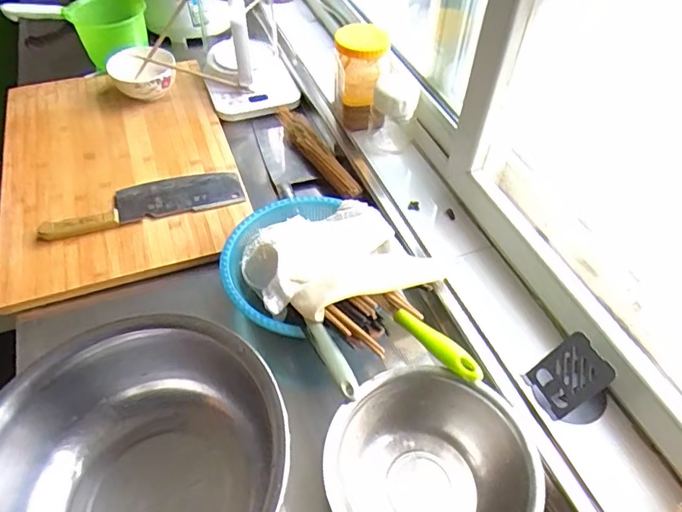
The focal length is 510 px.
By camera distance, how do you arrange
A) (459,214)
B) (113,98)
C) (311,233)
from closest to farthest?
(311,233)
(459,214)
(113,98)

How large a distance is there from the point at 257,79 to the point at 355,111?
0.25m

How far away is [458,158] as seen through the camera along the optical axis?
72.3 centimetres

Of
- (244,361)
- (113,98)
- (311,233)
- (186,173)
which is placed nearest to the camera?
(244,361)

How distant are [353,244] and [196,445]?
1.028ft

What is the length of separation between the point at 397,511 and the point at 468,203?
415 mm

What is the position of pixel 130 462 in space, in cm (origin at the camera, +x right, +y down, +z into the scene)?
(-19.7, 19.3, 47.5)

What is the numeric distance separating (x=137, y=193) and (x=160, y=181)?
0.131 ft

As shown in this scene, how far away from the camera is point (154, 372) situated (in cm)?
49.1

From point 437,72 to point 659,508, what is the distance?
0.67 metres

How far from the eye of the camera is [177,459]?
1.545 feet

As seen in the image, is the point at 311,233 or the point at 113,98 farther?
the point at 113,98

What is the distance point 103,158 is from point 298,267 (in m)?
0.47

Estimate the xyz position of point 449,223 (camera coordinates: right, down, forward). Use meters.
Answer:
(0.163, -0.048, 0.765)

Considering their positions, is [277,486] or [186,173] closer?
[277,486]

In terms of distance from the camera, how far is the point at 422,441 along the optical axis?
1.970 ft

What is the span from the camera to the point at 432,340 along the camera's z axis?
0.57 metres

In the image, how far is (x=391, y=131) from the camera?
32.63 inches

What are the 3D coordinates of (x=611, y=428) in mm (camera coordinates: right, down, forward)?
(296, 188, 556)

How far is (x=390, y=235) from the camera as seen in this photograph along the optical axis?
2.291 feet

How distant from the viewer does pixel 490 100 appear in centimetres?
64.4

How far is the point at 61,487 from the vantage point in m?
0.43

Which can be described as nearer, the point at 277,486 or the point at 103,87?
the point at 277,486
